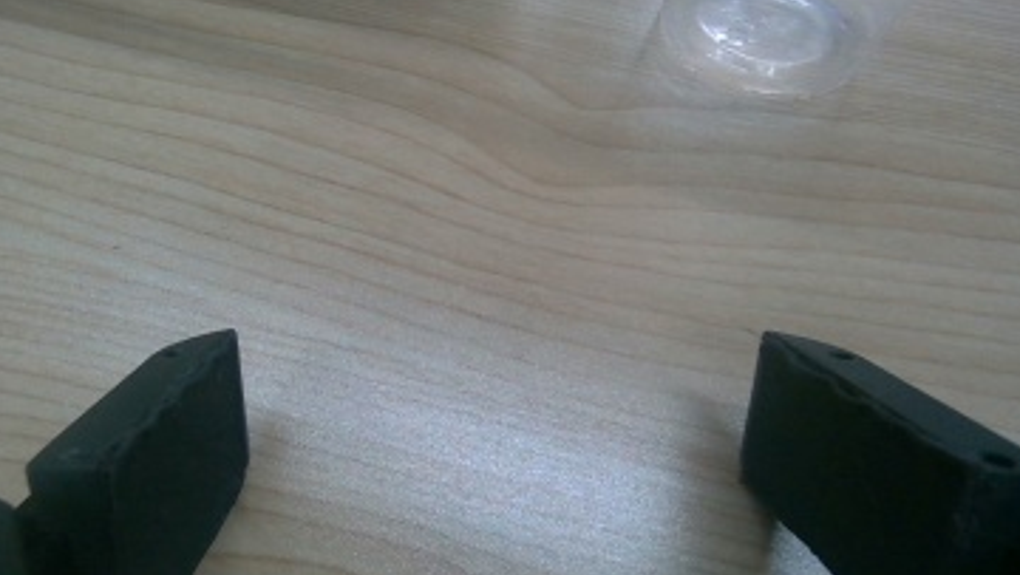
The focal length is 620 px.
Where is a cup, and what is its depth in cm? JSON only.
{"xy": [769, 41], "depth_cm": 15.0}
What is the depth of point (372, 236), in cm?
12.4
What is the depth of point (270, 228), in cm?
12.5
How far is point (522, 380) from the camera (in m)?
0.108
